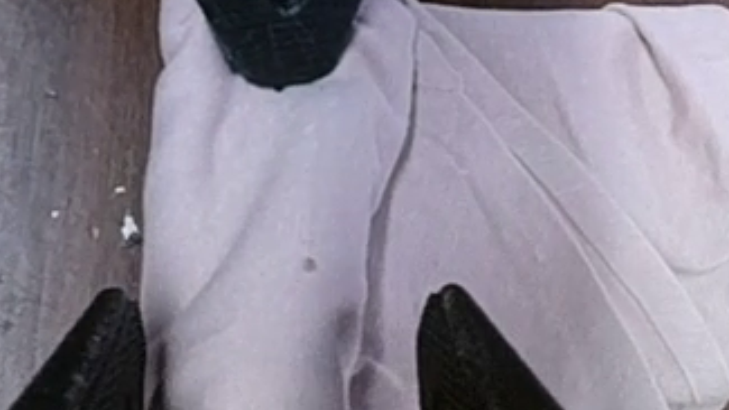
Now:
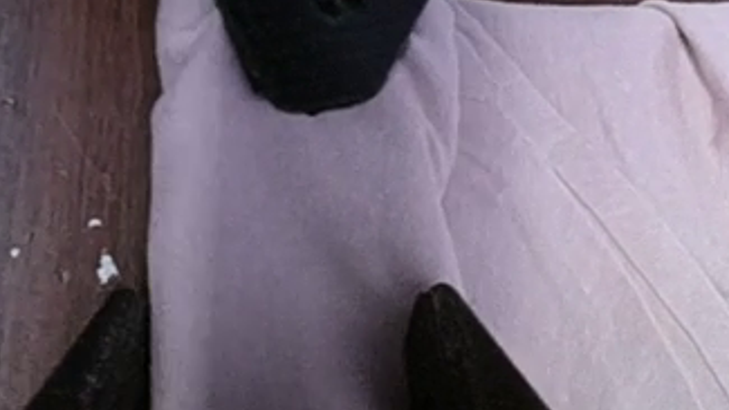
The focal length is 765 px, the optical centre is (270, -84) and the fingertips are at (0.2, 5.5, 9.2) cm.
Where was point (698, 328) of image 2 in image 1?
[647, 296]
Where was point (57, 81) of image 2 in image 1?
[90, 78]
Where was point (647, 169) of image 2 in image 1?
[601, 153]
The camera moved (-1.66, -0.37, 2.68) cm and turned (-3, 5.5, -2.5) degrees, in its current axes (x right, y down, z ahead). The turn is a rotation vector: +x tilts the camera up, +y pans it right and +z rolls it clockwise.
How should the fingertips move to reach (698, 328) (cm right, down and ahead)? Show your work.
Match in image 1: (647, 296)
Lens distortion: too large to triangulate
Estimated depth ≈ 11.2 cm
Right of the camera ≈ 7.9 cm
Down from the camera ≈ 7.6 cm
From the fingertips = (right, down, depth) − fingertips = (7.9, 7.6, 11.2) − (0.2, 5.5, 9.2) = (7.7, 2.1, 2.0) cm
Between the fingers? no
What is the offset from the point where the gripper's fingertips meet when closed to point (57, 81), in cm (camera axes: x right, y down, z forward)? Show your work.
Match in image 1: (90, 78)
Lens distortion: small
Without the rotation = (90, 78) rotated by (3, -5.5, 2.5) degrees = (6, 31)
Parallax in x = 6 − 57 = -51 px
Pixels from centre = 6 − 270 = -264 px
Depth = (focal length × move right − pixels from centre × move ahead) / parallax = (765 × (-1.66) − (-264) × 2.68) / (-51) = (-1269.9 − (-707.52)) / (-51) = -562.38 / (-51) = 11.0 cm
Right of the camera ≈ -3.2 cm
Down from the camera ≈ 2.5 cm
From the fingertips = (right, down, depth) − fingertips = (-3.2, 2.5, 11.0) − (0.2, 5.5, 9.2) = (-3.4, -3.0, 1.8) cm
Between the fingers? no
